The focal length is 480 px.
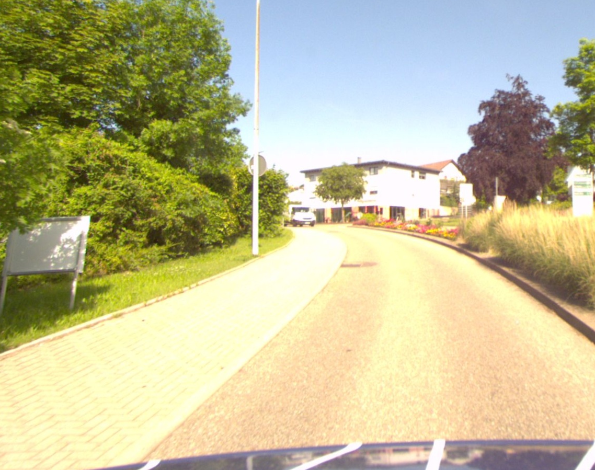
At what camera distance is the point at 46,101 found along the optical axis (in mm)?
11547

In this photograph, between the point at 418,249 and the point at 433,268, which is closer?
the point at 433,268

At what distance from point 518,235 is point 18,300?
9.09 m

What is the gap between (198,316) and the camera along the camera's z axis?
7761 millimetres

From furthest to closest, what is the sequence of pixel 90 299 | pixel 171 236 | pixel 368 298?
pixel 171 236 → pixel 90 299 → pixel 368 298

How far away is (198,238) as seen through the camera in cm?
1388

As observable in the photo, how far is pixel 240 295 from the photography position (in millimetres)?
9265

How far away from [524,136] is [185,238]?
48.9m

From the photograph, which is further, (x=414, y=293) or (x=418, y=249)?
(x=418, y=249)

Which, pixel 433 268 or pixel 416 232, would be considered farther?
pixel 416 232

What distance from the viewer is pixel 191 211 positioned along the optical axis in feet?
41.7

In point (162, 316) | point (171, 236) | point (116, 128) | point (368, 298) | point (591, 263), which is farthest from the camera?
point (116, 128)

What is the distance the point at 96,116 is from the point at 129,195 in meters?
2.32

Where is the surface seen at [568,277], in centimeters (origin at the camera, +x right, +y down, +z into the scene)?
(373, 63, 588)

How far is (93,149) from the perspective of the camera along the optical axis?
1136 centimetres

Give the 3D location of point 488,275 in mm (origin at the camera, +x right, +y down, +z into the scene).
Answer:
(4217, 936, 9870)

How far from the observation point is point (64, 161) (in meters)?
11.0

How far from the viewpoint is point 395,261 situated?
13.5 meters

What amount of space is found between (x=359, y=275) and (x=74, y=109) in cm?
747

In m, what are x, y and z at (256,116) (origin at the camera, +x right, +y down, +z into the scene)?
(-0.91, -3.29, 13.90)

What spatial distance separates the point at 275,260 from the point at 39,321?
24.1ft

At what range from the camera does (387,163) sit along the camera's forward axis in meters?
69.1

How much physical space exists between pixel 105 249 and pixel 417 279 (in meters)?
6.50
